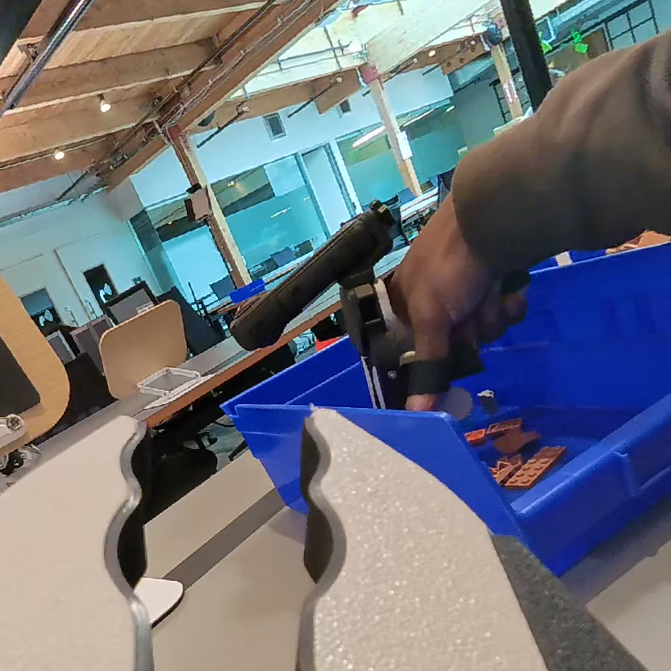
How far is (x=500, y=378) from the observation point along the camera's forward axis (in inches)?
22.18

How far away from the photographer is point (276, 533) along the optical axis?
496mm

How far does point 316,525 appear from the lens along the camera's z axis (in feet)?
0.322

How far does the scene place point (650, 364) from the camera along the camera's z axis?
452 millimetres

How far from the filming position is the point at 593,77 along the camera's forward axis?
399mm
